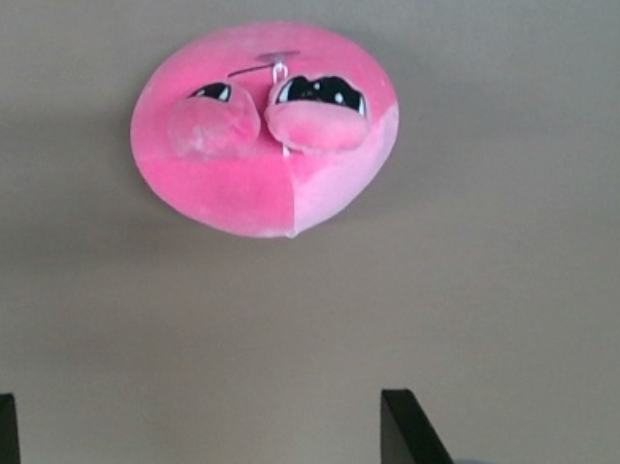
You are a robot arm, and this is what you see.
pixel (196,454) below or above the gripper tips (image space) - below
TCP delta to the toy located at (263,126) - 3 cm to the right / 7 cm up / 19 cm forward
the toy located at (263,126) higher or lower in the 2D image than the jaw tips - higher
